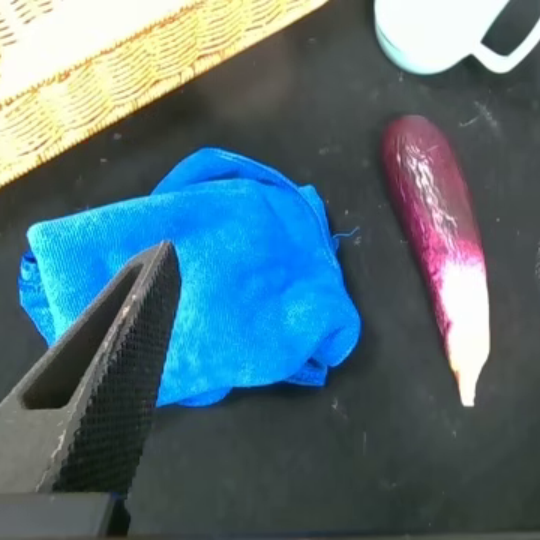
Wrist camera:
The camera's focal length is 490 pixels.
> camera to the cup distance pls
Around 301 mm.
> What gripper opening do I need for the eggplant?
Around 34 mm.
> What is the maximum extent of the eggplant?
Around 151 mm.
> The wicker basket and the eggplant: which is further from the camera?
The eggplant.
